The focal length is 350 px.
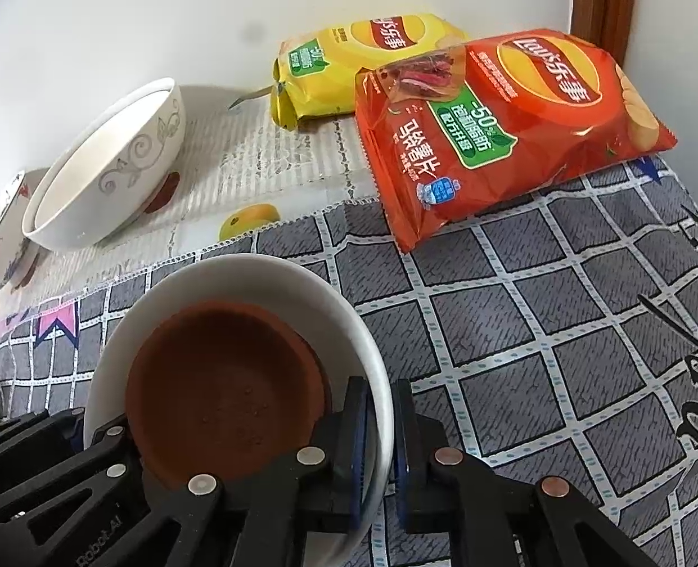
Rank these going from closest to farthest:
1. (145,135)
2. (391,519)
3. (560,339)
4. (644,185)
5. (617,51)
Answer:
(391,519) → (560,339) → (644,185) → (145,135) → (617,51)

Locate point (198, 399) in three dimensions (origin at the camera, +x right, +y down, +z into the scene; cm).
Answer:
(-5.6, 4.2, 11.5)

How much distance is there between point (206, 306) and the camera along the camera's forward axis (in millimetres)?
117

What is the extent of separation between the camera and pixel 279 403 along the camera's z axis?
11.6 centimetres

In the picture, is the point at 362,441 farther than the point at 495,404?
No

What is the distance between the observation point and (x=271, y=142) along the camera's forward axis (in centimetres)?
25.5

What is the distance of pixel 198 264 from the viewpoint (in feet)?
0.407

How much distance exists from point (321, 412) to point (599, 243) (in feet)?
0.534

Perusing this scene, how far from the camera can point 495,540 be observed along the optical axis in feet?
0.150

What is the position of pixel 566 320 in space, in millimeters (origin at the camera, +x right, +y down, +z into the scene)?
(97, 16, 133)

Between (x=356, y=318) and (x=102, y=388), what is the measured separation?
0.110 m

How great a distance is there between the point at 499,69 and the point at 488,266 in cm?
10.9

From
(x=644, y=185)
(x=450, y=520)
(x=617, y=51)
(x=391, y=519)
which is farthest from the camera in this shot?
(x=617, y=51)

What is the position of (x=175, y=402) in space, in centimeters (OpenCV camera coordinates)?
(-6.5, 4.3, 11.1)

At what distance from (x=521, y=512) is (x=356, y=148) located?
0.227m

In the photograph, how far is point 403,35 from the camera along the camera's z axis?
0.736 feet

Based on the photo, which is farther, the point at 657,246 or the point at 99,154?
the point at 99,154

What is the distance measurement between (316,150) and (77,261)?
0.248 m

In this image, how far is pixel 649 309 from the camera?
122mm

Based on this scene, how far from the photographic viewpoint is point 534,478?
100 millimetres

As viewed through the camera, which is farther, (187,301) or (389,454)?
(187,301)

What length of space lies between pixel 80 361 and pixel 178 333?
15.7cm

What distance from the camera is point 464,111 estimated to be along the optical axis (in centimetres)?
14.6
